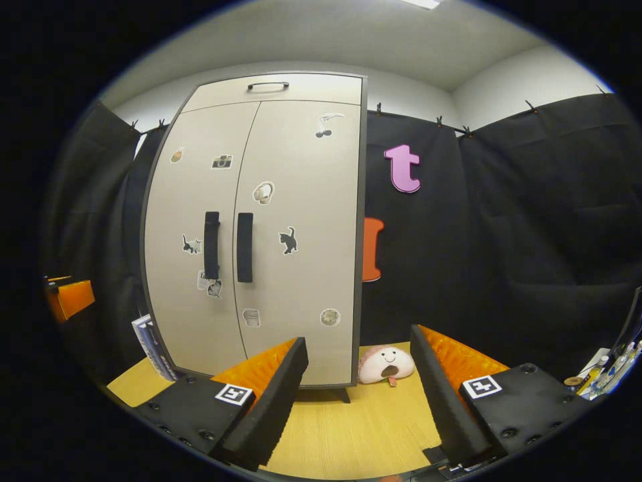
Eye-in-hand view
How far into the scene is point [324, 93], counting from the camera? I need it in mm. 437 mm from the camera.
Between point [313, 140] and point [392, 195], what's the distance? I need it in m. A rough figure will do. Just about 0.62 m.
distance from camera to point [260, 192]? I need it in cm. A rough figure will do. Looks like 44 cm.
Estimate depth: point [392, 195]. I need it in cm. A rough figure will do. I'd estimate 95 cm.
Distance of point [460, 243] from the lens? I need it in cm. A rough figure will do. Maybe 91 cm.
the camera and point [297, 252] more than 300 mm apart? Yes
